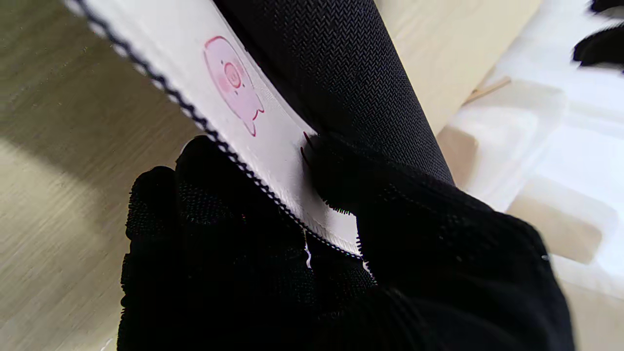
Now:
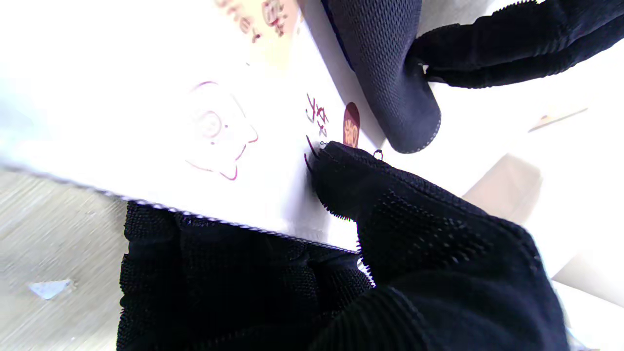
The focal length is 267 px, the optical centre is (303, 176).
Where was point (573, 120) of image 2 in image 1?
[501, 92]
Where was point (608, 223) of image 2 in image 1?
[533, 181]
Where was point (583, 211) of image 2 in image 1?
[513, 172]
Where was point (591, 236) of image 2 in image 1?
[520, 194]
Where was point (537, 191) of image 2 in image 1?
[475, 159]
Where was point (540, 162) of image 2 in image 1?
[476, 132]
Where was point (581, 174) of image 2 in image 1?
[510, 140]
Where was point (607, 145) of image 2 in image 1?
[529, 112]
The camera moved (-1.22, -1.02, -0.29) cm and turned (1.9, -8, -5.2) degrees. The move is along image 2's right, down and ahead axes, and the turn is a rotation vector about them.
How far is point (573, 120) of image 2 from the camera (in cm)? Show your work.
In image 1: (501, 92)
Lens distortion: small
With the camera's turn undone = (501, 92) rotated by (-1.9, 8, 5.2) degrees = (571, 114)
Disparity in y = 114 - 120 = -6 px, too small to triangulate
Depth ≈ 50.0 cm
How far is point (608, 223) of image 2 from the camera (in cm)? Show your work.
In image 1: (533, 181)
Lens distortion: too large to triangulate
Depth ≈ 41.0 cm
